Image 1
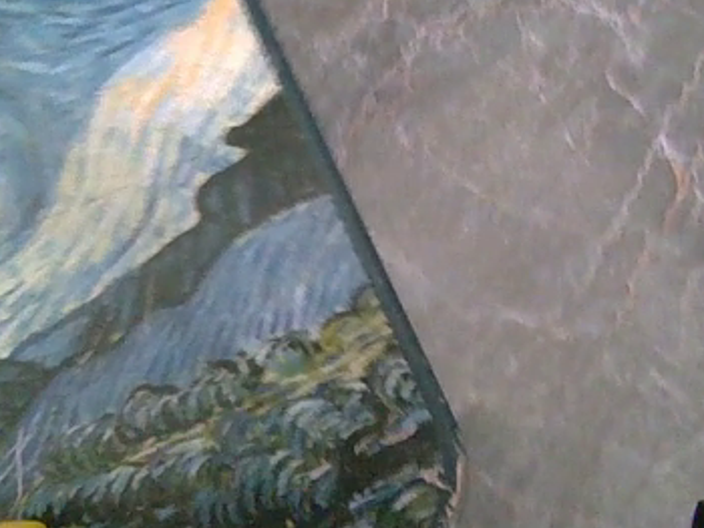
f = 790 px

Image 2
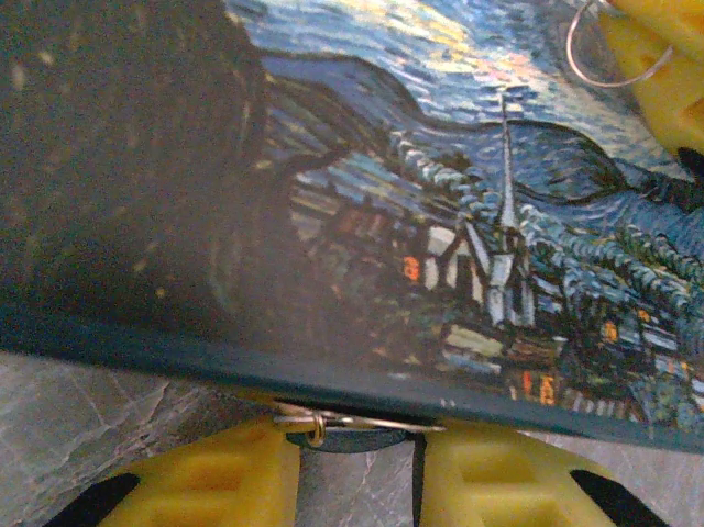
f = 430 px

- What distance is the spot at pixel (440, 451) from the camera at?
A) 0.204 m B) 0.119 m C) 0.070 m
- C
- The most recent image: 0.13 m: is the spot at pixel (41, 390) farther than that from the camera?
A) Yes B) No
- B
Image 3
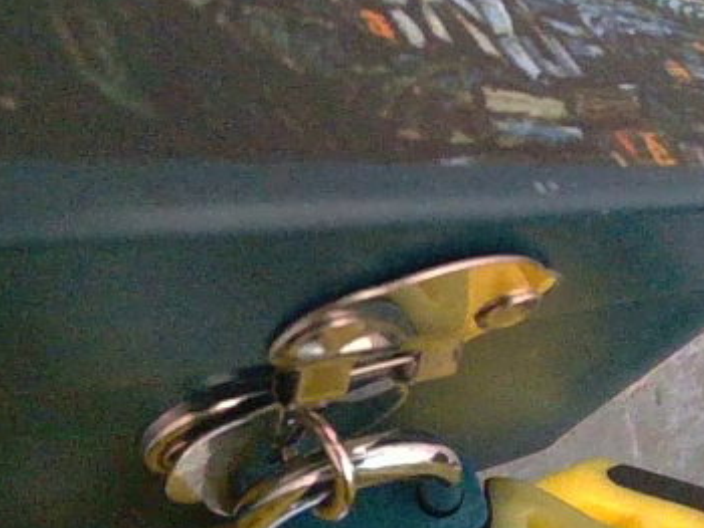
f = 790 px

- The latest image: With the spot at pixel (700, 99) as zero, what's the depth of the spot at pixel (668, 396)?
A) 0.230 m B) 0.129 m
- A
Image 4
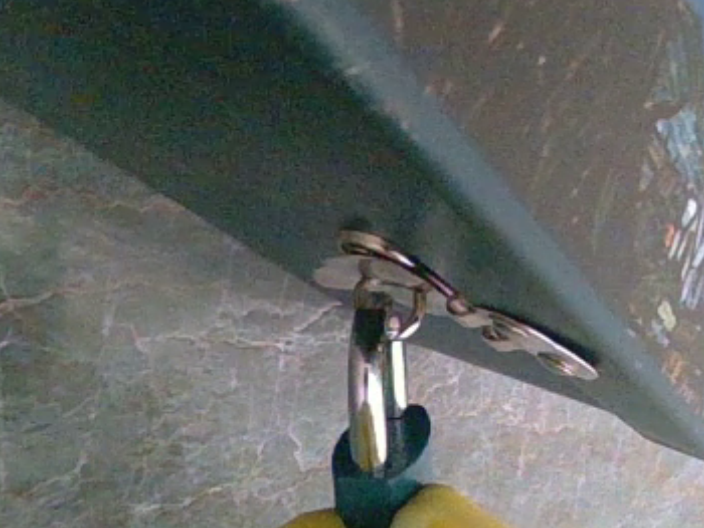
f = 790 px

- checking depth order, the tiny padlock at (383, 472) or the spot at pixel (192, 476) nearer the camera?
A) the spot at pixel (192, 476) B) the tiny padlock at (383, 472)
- B
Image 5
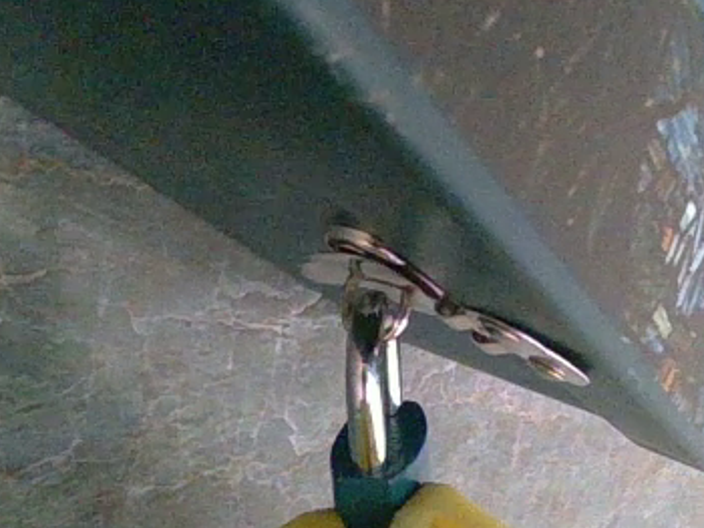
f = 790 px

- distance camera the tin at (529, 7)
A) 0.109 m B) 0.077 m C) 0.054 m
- C
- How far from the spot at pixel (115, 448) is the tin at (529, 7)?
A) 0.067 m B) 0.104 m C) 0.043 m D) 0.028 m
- B
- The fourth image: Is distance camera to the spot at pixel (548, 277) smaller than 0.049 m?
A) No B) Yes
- A
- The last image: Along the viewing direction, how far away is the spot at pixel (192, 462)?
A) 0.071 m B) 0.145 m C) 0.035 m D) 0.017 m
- B
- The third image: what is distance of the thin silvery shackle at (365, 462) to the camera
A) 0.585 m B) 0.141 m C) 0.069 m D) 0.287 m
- C
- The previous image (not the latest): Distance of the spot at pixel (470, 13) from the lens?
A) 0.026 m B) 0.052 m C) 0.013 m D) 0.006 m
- B
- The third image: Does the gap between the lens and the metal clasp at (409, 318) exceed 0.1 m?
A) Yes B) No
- B
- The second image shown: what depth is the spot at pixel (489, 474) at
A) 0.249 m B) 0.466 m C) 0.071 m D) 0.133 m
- C
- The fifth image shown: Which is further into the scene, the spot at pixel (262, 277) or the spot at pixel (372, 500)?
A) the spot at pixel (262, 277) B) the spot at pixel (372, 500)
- A
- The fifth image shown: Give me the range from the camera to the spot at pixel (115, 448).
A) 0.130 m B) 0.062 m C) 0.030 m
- A
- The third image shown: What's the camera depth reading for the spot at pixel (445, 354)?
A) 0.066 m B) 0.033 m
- A
